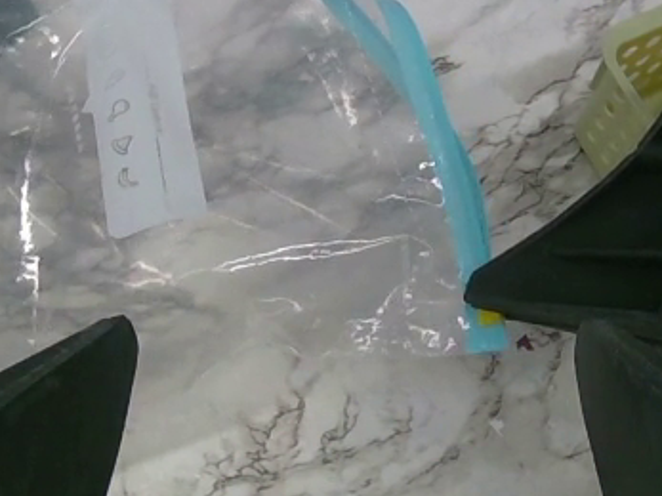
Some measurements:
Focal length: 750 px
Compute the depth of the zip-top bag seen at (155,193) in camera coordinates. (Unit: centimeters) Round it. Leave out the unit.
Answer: 42
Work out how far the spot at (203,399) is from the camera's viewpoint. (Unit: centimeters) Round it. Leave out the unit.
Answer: 38
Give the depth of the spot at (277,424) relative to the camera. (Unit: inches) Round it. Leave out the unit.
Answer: 15
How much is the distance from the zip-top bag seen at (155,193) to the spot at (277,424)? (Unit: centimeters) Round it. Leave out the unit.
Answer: 14
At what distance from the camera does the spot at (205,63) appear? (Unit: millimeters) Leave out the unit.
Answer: 442
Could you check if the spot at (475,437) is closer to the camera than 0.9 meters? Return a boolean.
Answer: True
